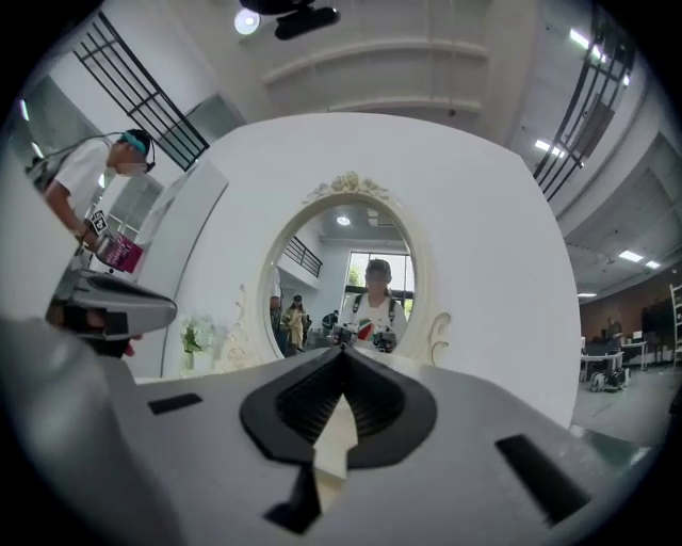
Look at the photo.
**From the camera's point of view, is the point at (x=461, y=261) or the point at (x=469, y=326) farther away?**
the point at (x=461, y=261)

**Who's farther from the camera here, the point at (x=399, y=310) or the point at (x=417, y=347)?**
the point at (x=399, y=310)

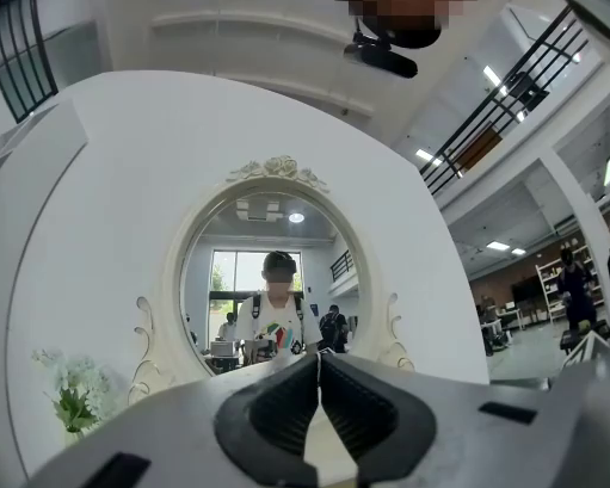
**From the camera's point of view, is the point at (x=362, y=411) or the point at (x=306, y=363) farther away?**
the point at (x=306, y=363)

**Who's farther from the camera here, the point at (x=481, y=300) or the point at (x=447, y=124)?**
the point at (x=481, y=300)

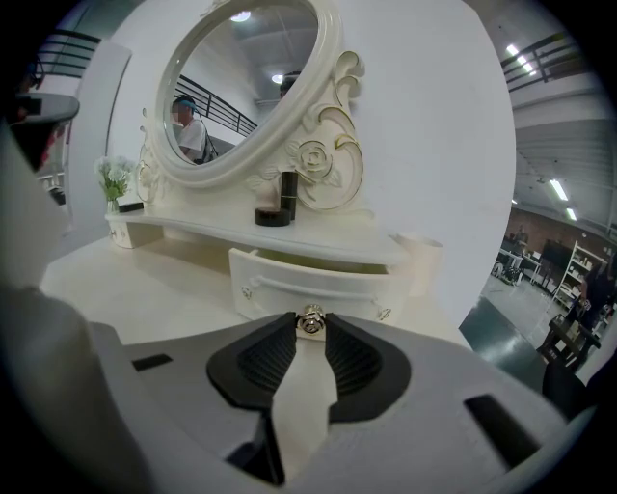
**From the camera's point of view, is the point at (x=228, y=226) or the point at (x=353, y=181) farther away?**
the point at (x=353, y=181)

